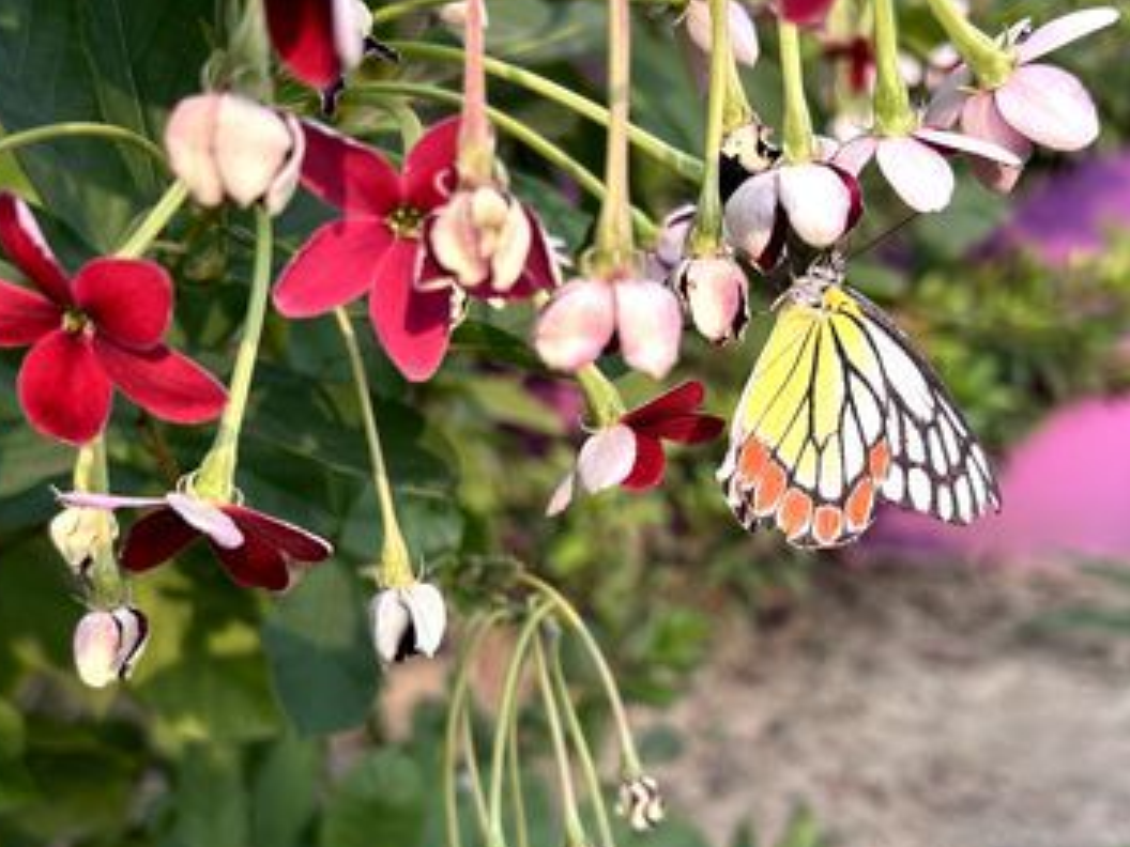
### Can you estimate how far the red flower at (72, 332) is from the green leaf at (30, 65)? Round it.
About 7 centimeters

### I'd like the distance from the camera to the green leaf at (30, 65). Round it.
About 40 centimeters

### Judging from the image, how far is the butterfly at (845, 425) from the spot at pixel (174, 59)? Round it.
About 10 centimeters

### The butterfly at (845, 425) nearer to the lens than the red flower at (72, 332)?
No

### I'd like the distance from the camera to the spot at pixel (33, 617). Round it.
About 55 centimeters

